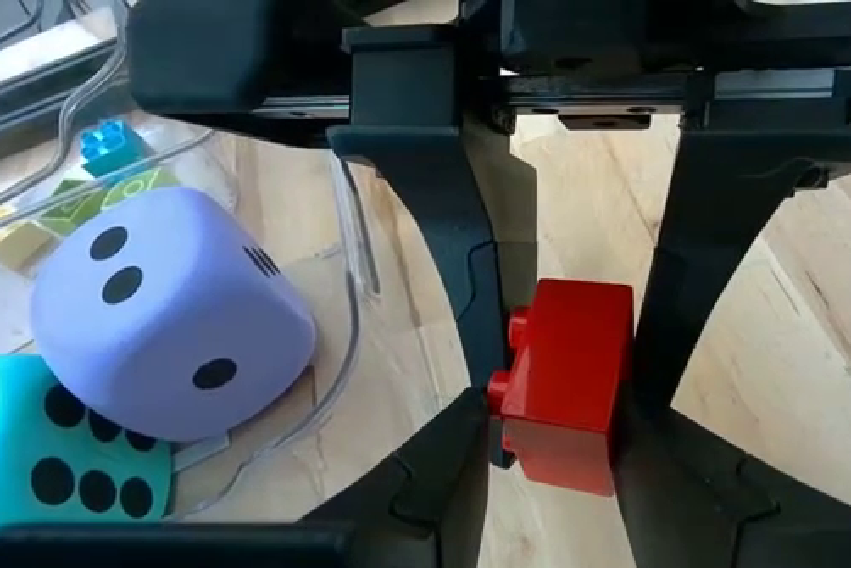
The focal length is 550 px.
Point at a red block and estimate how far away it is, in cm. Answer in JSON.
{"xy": [565, 382], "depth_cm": 9.6}
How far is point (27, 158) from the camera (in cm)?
42.1
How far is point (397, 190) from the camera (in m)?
0.11
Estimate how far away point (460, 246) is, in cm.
11.3
